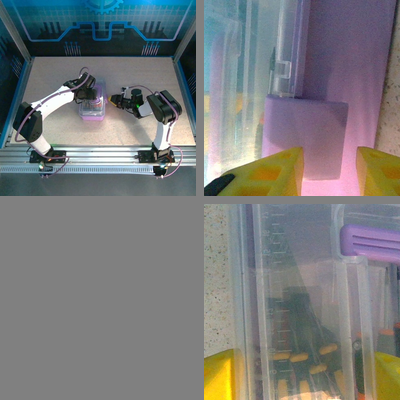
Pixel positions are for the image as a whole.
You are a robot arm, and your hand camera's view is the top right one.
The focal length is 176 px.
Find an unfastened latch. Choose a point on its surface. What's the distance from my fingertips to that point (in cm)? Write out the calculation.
Where the fingertips would meet: at (329, 155), depth ≈ 9.3 cm
Unfastened latch: at (304, 133), depth ≈ 10.4 cm
Forward = object depth - fingertip depth = 10.4 - 9.3 = 1.1 cm
Right of the fingertips ≈ -1.5 cm
Down from the fingertips ≈ -0.9 cm
Distance = √(forward² + right² + down²) = √(1.1² + (-1.5)² + (-0.9)²) = 2.1 cm
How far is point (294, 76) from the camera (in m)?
0.106
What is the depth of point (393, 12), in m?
0.126
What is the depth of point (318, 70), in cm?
11.4
